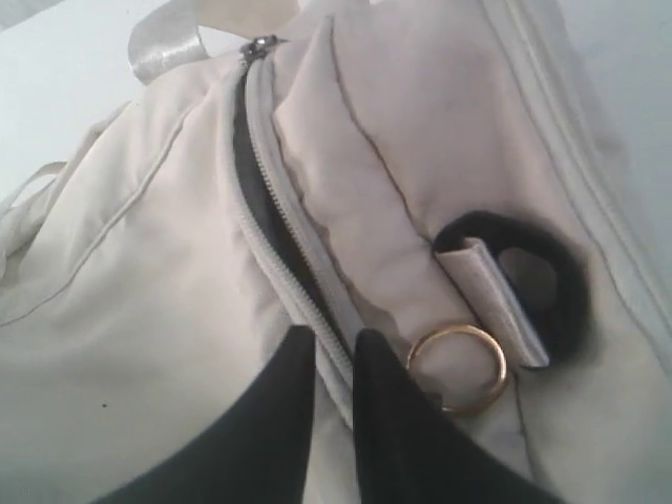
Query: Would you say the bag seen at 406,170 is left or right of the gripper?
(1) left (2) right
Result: 2
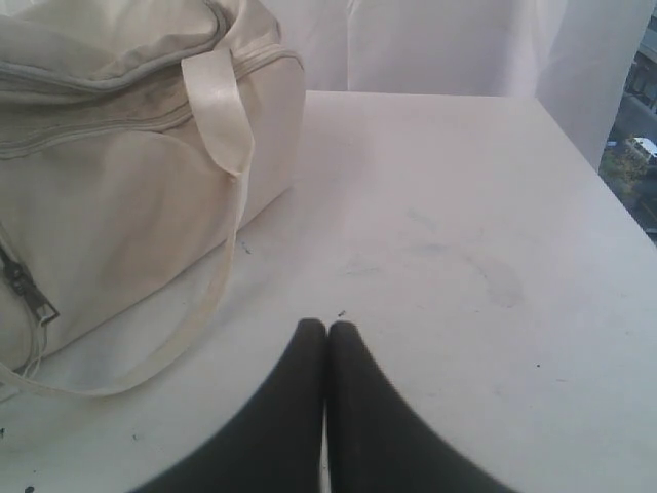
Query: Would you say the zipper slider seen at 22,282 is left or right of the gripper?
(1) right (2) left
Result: 2
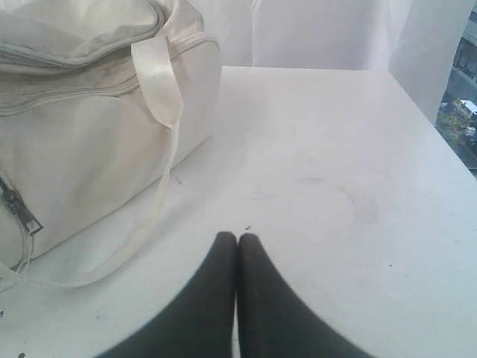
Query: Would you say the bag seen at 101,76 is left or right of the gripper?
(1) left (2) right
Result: 1
